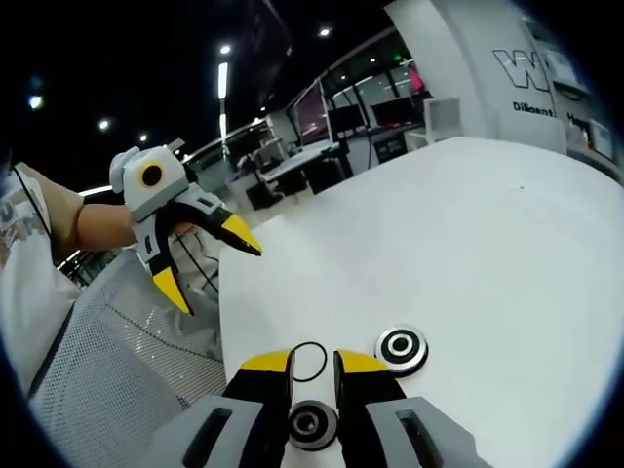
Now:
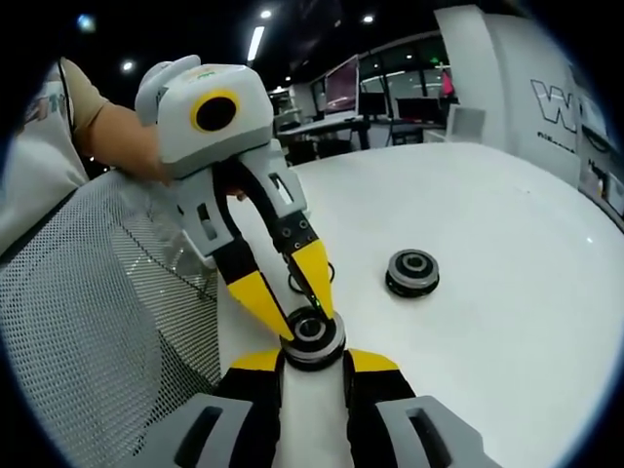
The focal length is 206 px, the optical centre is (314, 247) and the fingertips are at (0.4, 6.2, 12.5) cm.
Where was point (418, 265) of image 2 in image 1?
[404, 348]
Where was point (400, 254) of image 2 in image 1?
[385, 338]
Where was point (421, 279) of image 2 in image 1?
[408, 362]
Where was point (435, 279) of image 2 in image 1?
[422, 352]
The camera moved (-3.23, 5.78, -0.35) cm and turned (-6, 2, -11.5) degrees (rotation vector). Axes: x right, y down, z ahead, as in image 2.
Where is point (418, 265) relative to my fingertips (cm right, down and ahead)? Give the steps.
Same point in image 1: (404, 348)
Lens distortion: too large to triangulate
Depth by eye ≈ 14.6 cm
Right of the camera ≈ 8.1 cm
Down from the camera ≈ 1.4 cm
Offset = (right, down, depth) − fingertips = (8.1, 1.4, 14.6) − (0.4, 6.2, 12.5) = (7.7, -4.8, 2.1) cm
Between the fingers? no
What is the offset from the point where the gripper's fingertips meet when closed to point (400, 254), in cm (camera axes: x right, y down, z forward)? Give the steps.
Same point in image 1: (385, 338)
Lens distortion: too large to triangulate
Depth by eye ≈ 15.9 cm
Right of the camera ≈ 7.0 cm
Down from the camera ≈ 0.6 cm
Offset = (right, down, depth) − fingertips = (7.0, 0.6, 15.9) − (0.4, 6.2, 12.5) = (6.6, -5.6, 3.4) cm
Between the fingers? no
